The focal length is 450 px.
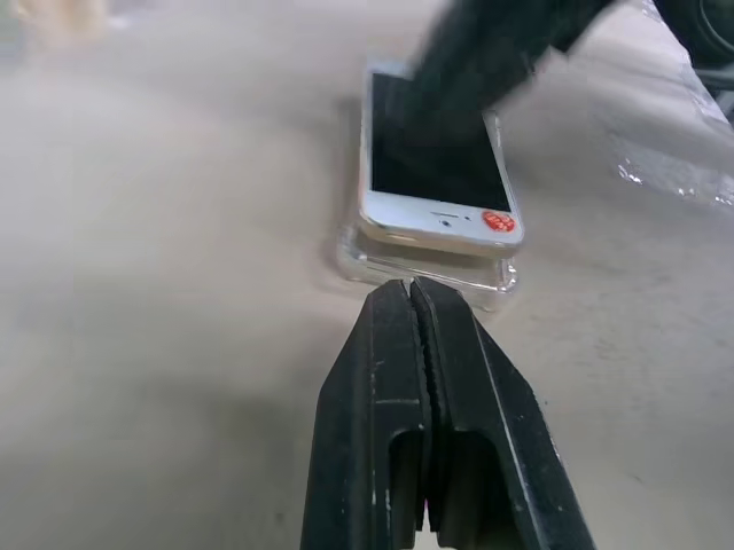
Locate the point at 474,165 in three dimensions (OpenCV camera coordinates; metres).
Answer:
(0.038, -0.040, 0.162)

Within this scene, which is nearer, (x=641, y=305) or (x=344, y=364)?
(x=344, y=364)

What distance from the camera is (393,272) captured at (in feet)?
0.456

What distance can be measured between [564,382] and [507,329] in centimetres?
2.2

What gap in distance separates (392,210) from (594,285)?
78 mm

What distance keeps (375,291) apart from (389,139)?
3.76 inches

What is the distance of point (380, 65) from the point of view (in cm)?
20.1

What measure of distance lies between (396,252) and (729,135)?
0.859ft

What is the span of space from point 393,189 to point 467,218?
0.025 meters

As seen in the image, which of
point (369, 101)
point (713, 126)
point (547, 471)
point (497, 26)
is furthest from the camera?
point (713, 126)

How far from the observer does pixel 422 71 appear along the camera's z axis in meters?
0.153

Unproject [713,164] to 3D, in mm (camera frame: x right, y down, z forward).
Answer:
(188, -61, 242)

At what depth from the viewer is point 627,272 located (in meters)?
0.165

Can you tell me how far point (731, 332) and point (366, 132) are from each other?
0.478 feet

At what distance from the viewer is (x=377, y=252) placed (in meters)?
0.141

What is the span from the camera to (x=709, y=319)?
0.157 meters

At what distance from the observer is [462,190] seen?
151mm

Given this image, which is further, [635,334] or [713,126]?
[713,126]

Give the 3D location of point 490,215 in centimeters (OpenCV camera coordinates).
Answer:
(3.9, -2.0, 14.4)

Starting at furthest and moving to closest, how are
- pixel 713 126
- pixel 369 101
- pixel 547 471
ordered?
pixel 713 126
pixel 369 101
pixel 547 471

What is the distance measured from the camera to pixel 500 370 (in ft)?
0.217

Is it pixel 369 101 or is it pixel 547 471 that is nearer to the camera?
pixel 547 471

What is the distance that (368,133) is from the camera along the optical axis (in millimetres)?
164
